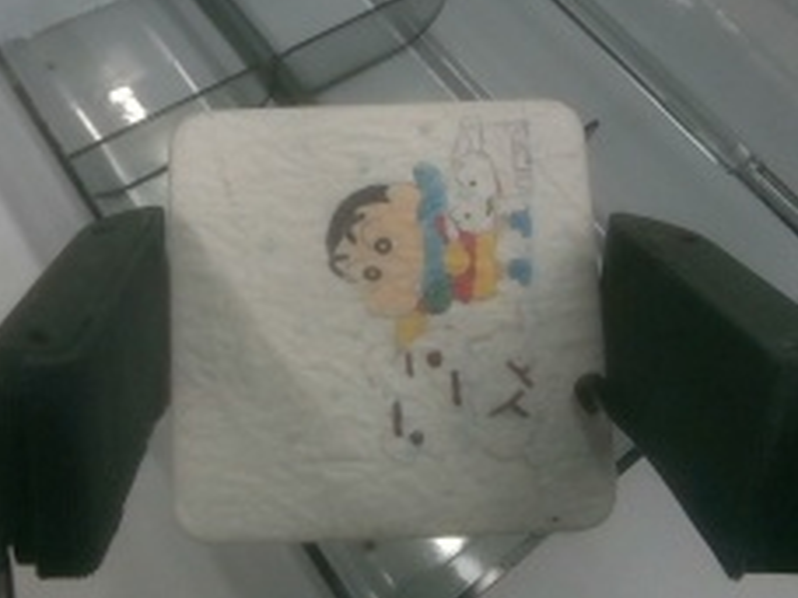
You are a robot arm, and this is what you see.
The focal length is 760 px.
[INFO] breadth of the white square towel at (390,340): 48 mm.
